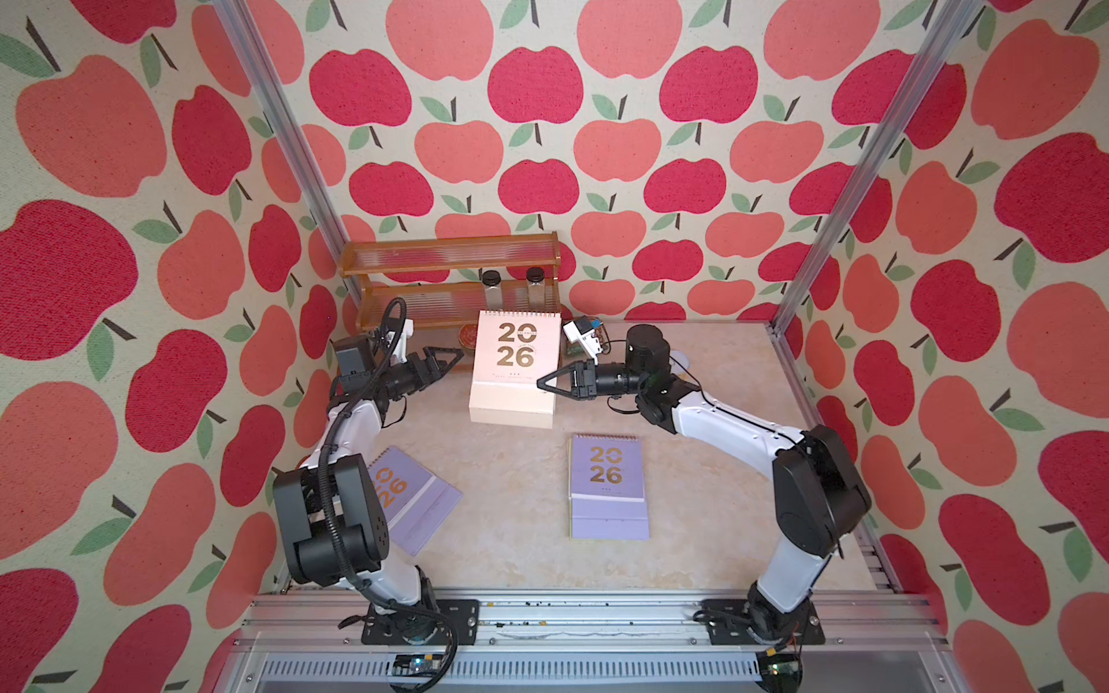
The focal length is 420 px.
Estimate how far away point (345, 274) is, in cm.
92.8
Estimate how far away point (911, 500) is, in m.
0.796
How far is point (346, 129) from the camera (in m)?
0.864
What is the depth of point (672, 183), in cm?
96.3
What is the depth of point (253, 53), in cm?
73.3
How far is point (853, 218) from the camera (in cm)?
96.9
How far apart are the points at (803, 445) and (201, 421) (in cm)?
85.8
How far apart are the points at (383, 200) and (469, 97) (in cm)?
30.7
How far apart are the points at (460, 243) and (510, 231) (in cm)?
12.6
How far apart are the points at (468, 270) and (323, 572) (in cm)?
82.1
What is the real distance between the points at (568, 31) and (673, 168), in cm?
34.1
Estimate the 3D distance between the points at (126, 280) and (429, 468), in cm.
58.6
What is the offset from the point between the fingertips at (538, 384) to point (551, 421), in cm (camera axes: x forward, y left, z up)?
-0.5, -2.4, -6.4
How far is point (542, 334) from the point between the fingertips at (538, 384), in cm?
9.2
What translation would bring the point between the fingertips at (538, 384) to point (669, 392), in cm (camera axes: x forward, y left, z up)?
-7.0, -21.2, -0.8
